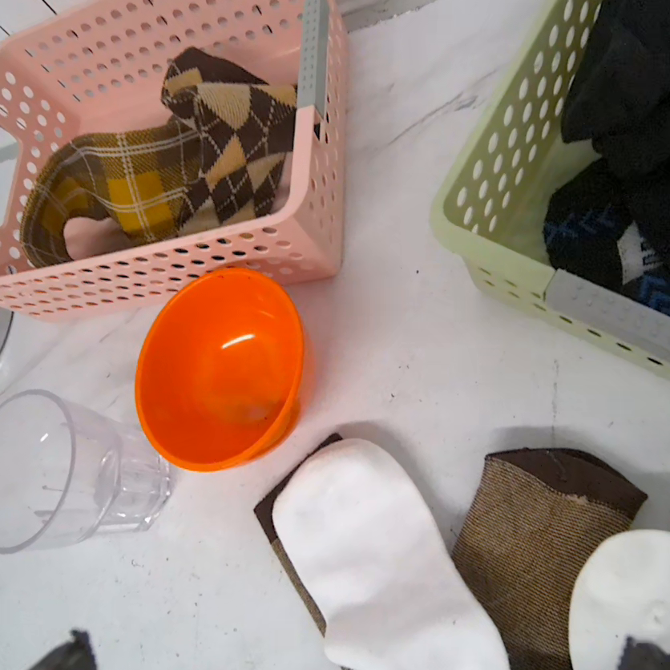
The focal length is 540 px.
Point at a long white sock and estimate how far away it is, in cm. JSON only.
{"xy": [657, 589], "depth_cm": 22.1}
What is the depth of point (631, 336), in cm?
20.7
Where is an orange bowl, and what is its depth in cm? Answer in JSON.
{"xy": [224, 352], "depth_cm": 34.7}
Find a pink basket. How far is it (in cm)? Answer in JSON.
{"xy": [245, 1], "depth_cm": 39.4}
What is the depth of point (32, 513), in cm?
33.2
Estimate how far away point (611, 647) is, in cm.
22.5
